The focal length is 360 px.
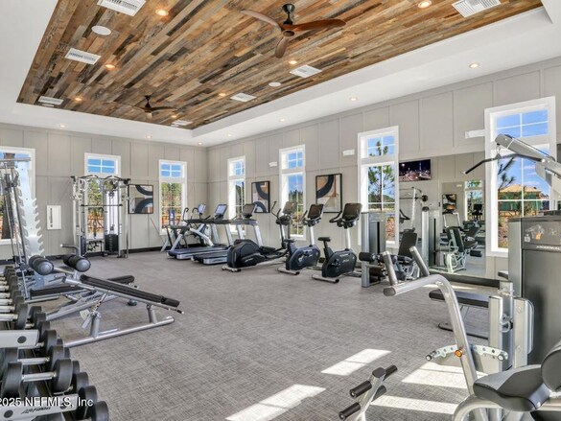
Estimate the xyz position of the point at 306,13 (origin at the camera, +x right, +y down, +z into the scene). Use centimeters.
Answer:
(33, -248, 450)

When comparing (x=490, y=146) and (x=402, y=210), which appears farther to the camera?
(x=402, y=210)

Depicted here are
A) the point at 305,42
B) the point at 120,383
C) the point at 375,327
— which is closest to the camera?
the point at 120,383

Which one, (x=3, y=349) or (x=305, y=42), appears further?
(x=305, y=42)

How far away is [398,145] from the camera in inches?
272

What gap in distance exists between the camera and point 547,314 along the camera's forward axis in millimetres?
2160

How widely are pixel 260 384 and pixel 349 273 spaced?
420cm

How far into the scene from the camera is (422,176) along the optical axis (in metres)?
6.51

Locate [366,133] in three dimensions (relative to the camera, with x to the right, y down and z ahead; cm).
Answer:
(182, -161, 746)

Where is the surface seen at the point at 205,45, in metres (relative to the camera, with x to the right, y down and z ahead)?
(-1.10, -2.44, 5.32)

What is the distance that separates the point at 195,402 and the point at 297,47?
4815 millimetres

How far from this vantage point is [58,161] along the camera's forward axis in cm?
966

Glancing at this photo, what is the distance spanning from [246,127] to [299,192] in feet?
7.36

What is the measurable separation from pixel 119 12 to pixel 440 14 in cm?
396

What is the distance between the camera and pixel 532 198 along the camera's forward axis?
5325mm

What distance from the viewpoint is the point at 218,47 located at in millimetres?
5396

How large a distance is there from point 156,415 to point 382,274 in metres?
4.47

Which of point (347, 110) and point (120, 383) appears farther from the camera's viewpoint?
point (347, 110)

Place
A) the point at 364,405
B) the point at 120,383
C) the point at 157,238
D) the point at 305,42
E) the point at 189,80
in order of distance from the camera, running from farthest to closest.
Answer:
the point at 157,238 → the point at 189,80 → the point at 305,42 → the point at 120,383 → the point at 364,405

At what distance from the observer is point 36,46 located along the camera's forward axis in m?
4.93

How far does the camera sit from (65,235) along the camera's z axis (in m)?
9.73

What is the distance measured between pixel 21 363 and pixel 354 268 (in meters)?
5.90

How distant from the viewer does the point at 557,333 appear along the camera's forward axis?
210 centimetres
